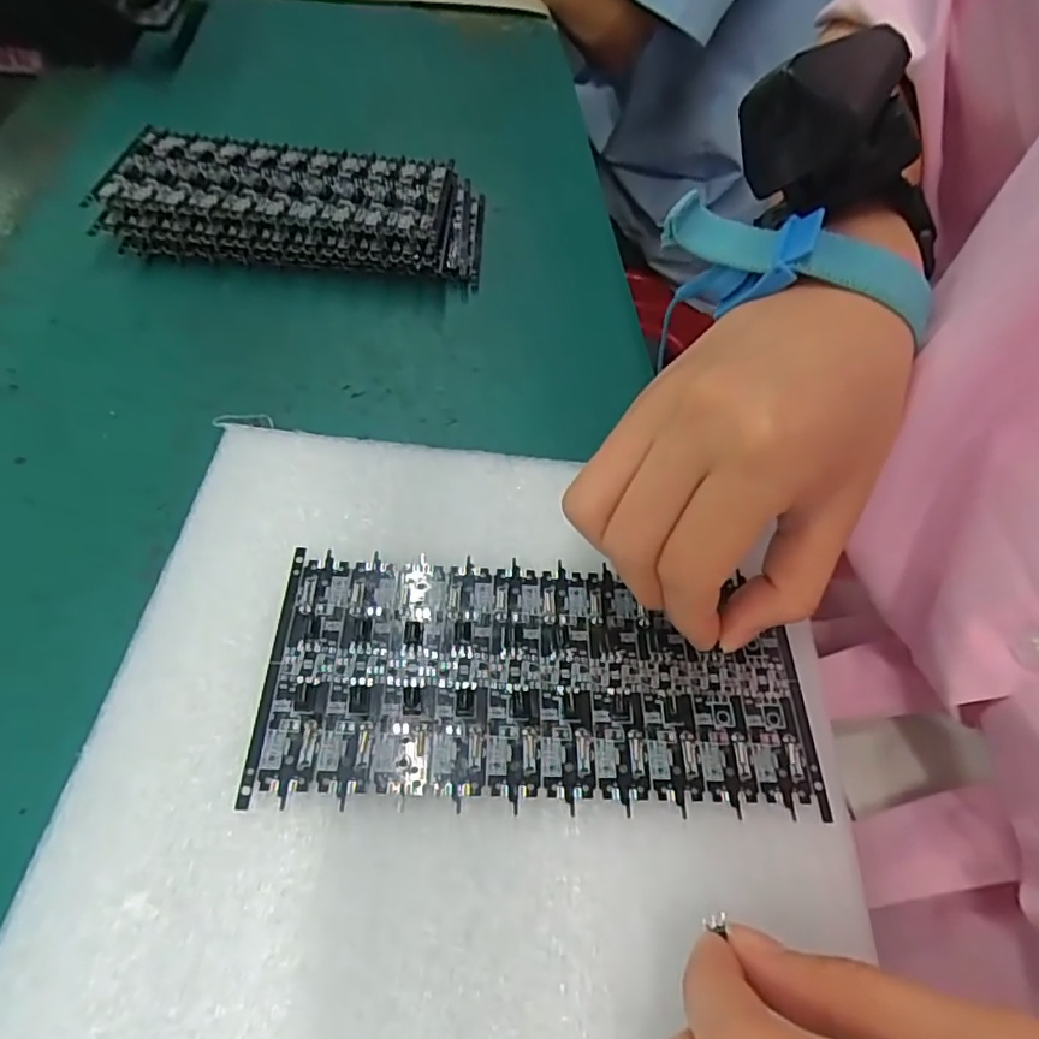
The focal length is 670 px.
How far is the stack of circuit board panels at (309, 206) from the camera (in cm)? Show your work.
Opposite edges: (91, 190), (481, 231)
Actual span ≈ 20.0 cm
Span in the image = √((481 - 91)² + (231 - 190)²) = 392 px
Distance from the camera = focal length × actual span / span in the image = 670 × 20.0 / 392 = 34.2 cm
